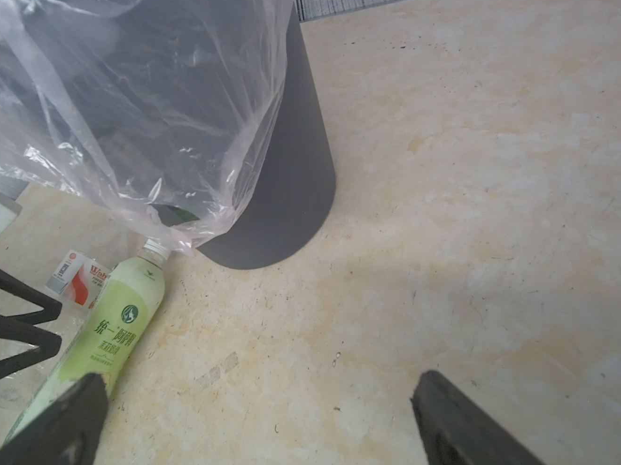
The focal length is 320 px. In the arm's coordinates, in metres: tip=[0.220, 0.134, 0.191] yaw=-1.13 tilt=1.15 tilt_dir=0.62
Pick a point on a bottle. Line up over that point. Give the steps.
Bottle: pixel (128, 301)
Where the gripper would land: (358, 422)
Gap right in the image ≈ -0.203 m
Gap up in the image ≈ 0.093 m
Image right, in the arm's axes = (cos(yaw), sin(yaw)) = (cos(-1.13), sin(-1.13)) = (0.427, -0.904)
Image up, in the arm's axes = (-sin(yaw), cos(yaw)) = (0.904, 0.427)
Move = gap right × image right + gap up × image up = -0.203 × (0.427, -0.904) + 0.093 × (0.904, 0.427) = (-0.003, 0.223) m
New position = tip + move = (0.220, 0.134) + (-0.003, 0.223) = (0.217, 0.357) m
Distance to move = √((-0.003)² + 0.223²) = 0.223 m
Lined up already (within 0.02 m)? 0.223 ≥ 0.02, so no
